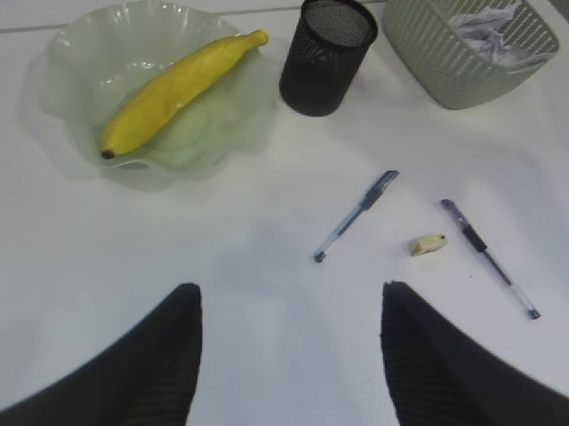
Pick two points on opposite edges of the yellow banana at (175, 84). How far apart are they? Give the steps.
Real span ≈ 3.7 cm
Endpoints: (164, 71), (189, 101)
Span in the image = sqrt((189 - 164)^2 + (101 - 71)^2) = 39 px
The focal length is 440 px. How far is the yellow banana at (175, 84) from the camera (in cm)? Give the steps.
Depth = focal length * real span / span in the image = 440 * 3.7 / 39 = 41.7 cm
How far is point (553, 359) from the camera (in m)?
0.43
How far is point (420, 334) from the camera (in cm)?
9.1
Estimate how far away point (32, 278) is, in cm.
35.8
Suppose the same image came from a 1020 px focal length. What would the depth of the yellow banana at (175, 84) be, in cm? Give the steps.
Depth = focal length * real span / span in the image = 1020 * 3.7 / 39 = 96.8 cm
